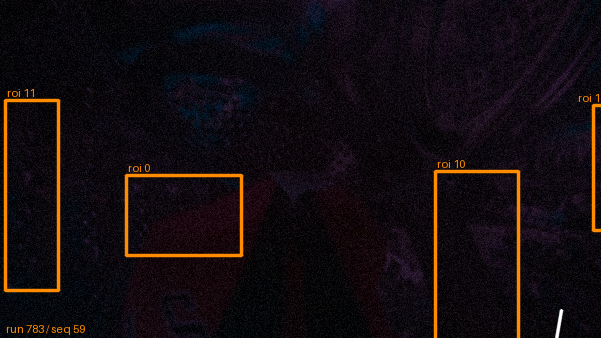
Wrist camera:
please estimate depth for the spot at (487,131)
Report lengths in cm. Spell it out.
twenty-seven centimetres
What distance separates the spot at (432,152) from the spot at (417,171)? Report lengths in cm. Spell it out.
three centimetres
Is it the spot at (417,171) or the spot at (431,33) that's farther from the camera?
the spot at (417,171)
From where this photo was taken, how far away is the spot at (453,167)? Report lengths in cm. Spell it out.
twenty-nine centimetres
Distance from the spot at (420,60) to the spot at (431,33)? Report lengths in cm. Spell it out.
three centimetres
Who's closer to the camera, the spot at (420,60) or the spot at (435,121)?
the spot at (420,60)
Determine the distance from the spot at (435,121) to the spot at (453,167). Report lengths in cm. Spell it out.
six centimetres
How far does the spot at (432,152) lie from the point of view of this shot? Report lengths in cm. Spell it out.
thirty centimetres
